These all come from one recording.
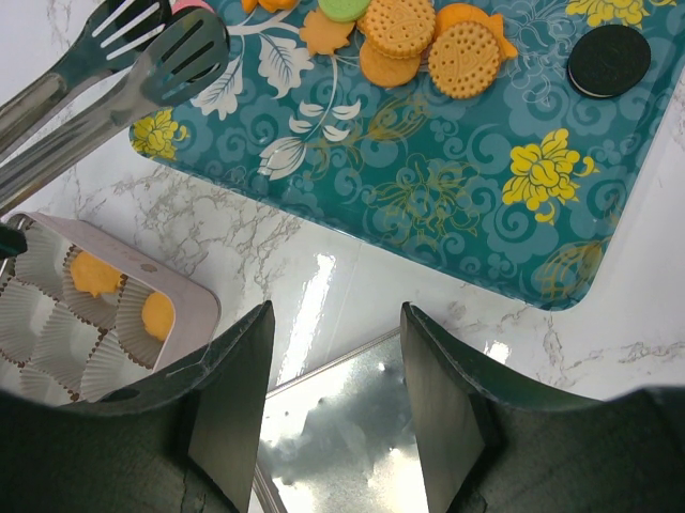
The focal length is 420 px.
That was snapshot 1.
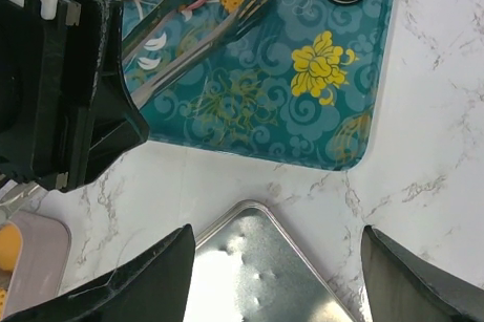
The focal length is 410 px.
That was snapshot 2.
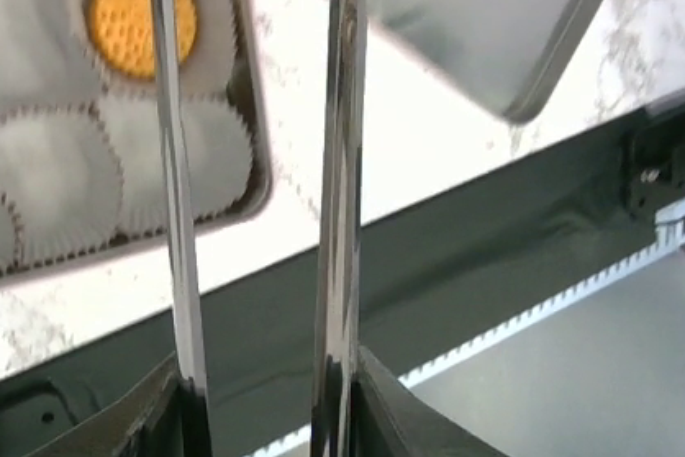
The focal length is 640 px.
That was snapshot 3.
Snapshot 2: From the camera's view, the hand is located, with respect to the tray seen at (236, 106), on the right.
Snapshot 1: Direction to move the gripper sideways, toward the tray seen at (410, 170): right.
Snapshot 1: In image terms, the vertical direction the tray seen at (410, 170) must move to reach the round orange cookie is up.
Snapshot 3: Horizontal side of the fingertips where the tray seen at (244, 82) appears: left
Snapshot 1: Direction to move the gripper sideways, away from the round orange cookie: left.
